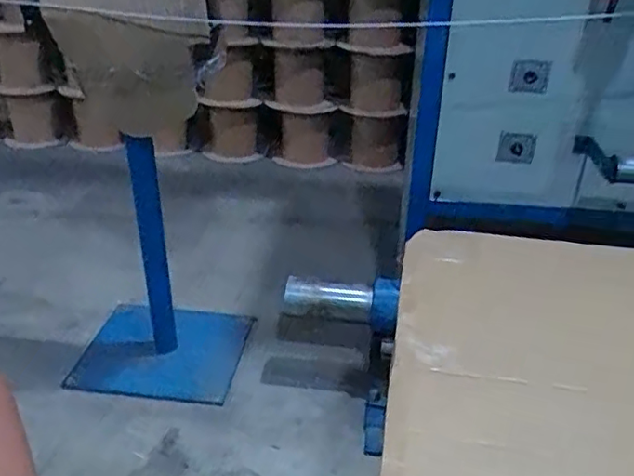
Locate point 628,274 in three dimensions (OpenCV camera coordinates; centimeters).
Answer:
(42.7, 5.0, 80.7)

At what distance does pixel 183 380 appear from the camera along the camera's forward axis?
1.736m

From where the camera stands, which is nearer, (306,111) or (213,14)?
(213,14)

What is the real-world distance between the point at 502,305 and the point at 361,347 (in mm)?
841

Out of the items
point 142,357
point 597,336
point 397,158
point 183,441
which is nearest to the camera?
point 597,336

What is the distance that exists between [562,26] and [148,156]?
1.033 meters

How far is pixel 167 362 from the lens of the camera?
5.855 feet

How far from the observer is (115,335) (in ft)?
6.175

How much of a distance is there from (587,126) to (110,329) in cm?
155.8

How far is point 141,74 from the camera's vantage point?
140.2 centimetres

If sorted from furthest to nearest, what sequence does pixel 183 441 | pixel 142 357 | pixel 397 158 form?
pixel 397 158 → pixel 142 357 → pixel 183 441

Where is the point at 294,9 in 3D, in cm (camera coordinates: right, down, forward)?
(-9.1, -91.4, 237.0)

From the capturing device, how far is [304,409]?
1.583 meters

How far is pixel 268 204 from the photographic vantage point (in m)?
2.710

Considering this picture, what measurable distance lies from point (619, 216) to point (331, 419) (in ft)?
2.977

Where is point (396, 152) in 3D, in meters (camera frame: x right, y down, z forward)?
(0.361, -0.391, 2.690)

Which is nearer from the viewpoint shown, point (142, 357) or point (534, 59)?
point (534, 59)

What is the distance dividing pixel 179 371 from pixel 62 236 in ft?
3.230

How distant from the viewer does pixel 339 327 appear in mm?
1651

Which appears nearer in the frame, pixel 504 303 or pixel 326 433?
pixel 504 303

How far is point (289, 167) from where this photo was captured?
110.52 inches

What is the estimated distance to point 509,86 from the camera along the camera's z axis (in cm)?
150.3

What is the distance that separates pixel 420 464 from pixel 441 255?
370 mm
